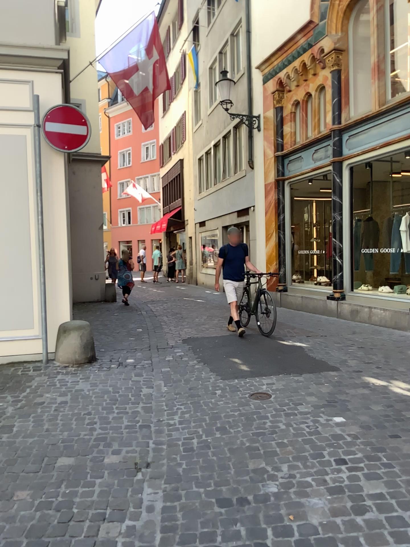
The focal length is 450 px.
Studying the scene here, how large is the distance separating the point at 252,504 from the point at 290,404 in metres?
1.47

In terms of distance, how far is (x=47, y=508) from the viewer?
2.39m

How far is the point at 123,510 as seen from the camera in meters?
2.38

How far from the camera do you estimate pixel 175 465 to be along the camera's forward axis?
2838 millimetres

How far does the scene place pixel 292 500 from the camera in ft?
7.90

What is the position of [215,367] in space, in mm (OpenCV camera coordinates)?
(107, 1046, 4945)

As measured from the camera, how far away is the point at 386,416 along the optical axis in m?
3.45

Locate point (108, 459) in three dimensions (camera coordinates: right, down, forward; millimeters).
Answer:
(-629, 1216, 2934)

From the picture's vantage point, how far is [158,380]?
180 inches

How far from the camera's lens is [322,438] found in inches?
123

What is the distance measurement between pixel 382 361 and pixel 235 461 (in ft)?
8.88

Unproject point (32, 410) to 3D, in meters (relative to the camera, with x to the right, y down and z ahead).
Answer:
(-1.45, 1.15, 3.77)

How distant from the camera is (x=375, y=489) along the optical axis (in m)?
2.46

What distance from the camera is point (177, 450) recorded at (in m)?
3.04
